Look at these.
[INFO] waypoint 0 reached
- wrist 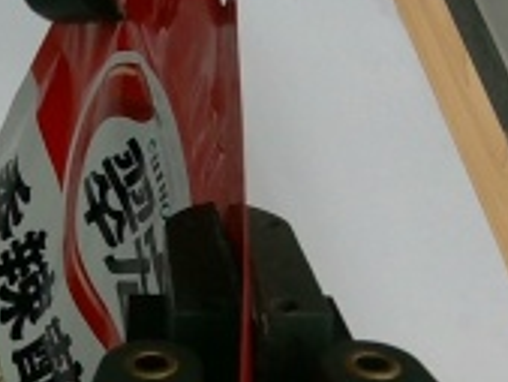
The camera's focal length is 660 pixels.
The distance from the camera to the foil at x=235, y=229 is 92 mm.
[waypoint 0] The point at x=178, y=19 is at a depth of 112 mm.
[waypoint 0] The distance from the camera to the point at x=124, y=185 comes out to 143 mm.
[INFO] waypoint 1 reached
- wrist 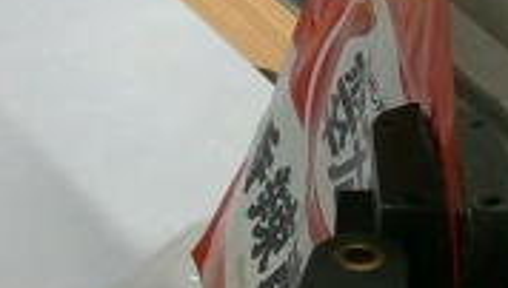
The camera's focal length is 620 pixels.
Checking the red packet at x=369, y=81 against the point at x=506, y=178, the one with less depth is the point at x=506, y=178.
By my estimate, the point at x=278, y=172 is 178 mm from the camera.
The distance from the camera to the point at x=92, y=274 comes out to 341 mm.
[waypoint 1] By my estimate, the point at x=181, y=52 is 436 mm from the camera.
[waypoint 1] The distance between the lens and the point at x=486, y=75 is 1475 mm.
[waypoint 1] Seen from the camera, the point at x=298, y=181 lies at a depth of 168 mm.
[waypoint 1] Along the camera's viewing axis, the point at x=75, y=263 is 341 mm out.
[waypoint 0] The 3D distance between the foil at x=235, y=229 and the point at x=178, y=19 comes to 41 mm.
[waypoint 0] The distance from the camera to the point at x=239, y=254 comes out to 90 mm.
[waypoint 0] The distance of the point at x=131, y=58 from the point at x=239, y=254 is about 69 mm.
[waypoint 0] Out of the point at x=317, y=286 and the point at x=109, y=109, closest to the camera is the point at x=317, y=286.
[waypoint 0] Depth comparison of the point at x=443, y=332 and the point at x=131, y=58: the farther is the point at x=443, y=332.
